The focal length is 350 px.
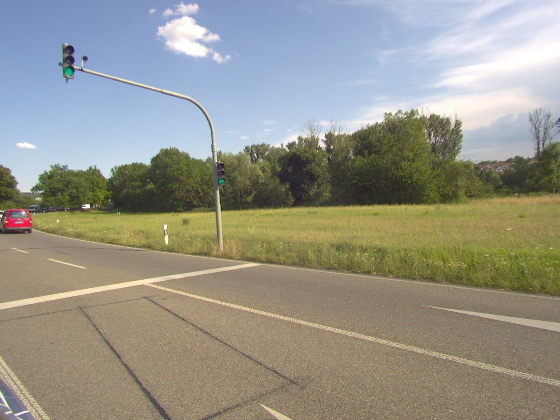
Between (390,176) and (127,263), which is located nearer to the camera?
(127,263)

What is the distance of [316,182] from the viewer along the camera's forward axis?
71570 mm

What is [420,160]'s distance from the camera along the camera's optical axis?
49607 mm

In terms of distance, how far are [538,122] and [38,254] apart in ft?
269

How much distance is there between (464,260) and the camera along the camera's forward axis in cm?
761

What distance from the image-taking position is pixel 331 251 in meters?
10.4

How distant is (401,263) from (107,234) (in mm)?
17454

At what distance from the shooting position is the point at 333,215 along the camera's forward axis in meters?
21.8

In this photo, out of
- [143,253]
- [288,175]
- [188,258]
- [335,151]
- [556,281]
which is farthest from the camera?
[288,175]

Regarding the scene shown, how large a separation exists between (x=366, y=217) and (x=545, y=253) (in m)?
11.6

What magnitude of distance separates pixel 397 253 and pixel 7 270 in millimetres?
10385

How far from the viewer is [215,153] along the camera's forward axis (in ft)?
43.0

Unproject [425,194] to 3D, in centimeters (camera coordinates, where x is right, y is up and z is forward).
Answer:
(1916, 200, 4653)

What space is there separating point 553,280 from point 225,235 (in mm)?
10971

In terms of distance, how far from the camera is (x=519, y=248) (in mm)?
8450

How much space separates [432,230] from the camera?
41.1 ft

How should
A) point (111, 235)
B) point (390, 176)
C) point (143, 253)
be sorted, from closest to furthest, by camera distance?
1. point (143, 253)
2. point (111, 235)
3. point (390, 176)

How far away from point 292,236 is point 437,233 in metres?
5.02

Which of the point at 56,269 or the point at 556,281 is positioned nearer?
the point at 556,281

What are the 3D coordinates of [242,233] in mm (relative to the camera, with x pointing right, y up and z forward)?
(-1624, -1002, 15042)

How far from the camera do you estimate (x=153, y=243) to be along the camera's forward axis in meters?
15.8

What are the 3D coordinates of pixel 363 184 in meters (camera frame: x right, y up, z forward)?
(11.82, 3.56, 49.92)
